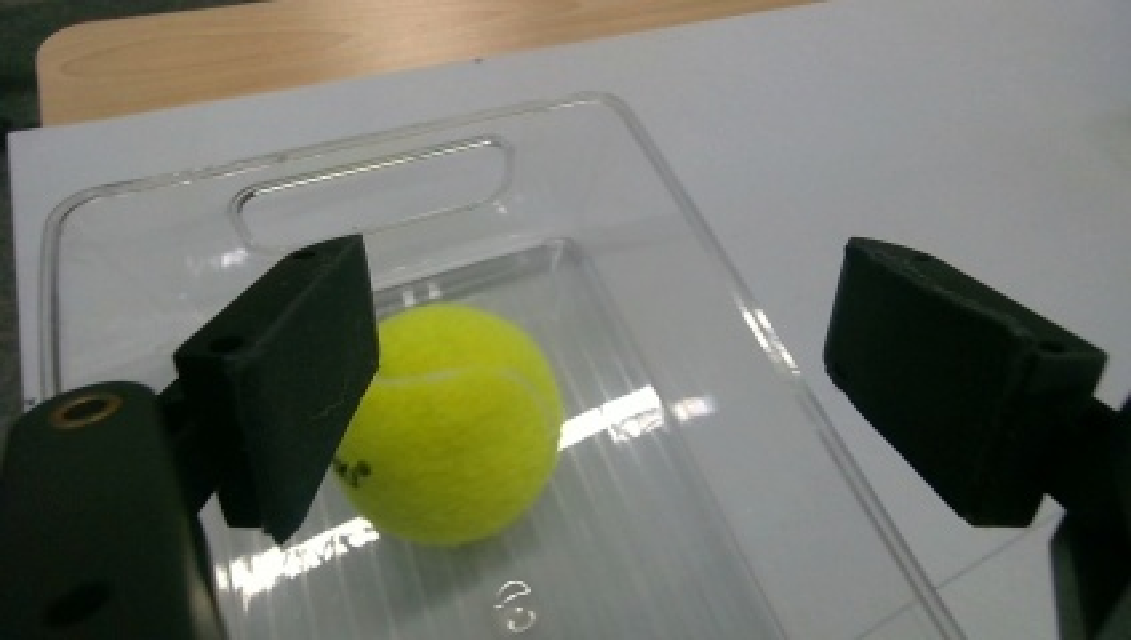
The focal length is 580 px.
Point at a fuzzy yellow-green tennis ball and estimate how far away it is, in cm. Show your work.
Position in the image: (446, 460)
Opposite edges: (419, 541), (493, 315)
Size in pixels = √((493 - 419)² + (541 - 315)²) = 238 px
Actual size ≈ 6.2 cm
Depth = focal length · actual size / size in pixels = 580 · 6.2 / 238 = 15.1 cm
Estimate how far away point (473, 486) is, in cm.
14.5
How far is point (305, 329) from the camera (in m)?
0.079
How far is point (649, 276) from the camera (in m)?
0.246
